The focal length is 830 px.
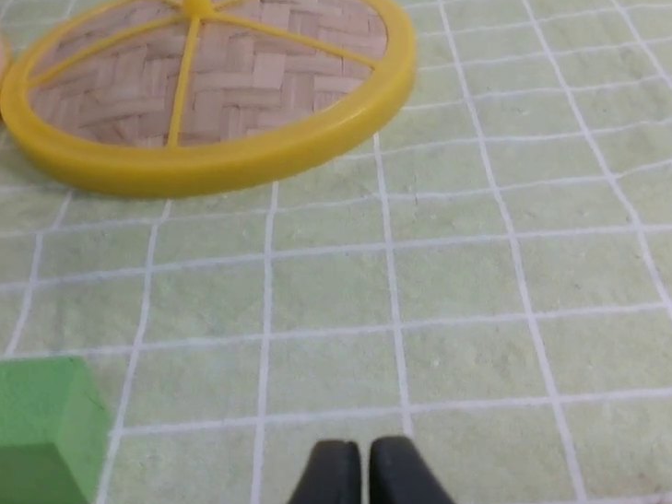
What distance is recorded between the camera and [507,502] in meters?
0.248

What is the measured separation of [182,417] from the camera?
0.284 metres

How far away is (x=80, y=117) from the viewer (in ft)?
1.372

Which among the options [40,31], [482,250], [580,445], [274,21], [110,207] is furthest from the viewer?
[40,31]

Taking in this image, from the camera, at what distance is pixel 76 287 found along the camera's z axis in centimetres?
34.4

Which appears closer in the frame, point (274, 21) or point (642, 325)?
point (642, 325)

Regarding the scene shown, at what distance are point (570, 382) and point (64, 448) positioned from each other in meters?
0.164

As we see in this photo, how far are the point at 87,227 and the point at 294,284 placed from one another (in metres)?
0.108

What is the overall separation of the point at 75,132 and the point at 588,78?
0.863 ft

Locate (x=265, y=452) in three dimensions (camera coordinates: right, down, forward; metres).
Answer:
(-0.023, 0.065, 0.269)

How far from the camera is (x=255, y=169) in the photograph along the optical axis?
15.30 inches

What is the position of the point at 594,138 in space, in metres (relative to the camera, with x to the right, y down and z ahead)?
(0.121, -0.053, 0.397)

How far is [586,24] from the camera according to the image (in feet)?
1.620

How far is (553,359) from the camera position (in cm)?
28.9

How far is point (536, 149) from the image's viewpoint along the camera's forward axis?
39.4 centimetres

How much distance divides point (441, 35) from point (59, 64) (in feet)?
0.714

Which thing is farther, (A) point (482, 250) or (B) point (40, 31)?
(B) point (40, 31)

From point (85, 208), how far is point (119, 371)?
112 millimetres

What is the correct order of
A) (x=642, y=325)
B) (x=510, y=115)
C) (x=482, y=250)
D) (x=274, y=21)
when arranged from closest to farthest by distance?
(x=642, y=325), (x=482, y=250), (x=510, y=115), (x=274, y=21)

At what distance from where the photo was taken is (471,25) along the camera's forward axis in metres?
0.507

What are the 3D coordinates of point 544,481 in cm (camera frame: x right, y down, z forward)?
(6.3, 7.0, 25.2)

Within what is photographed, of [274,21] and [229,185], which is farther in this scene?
[274,21]

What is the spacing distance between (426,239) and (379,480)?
25.2 centimetres
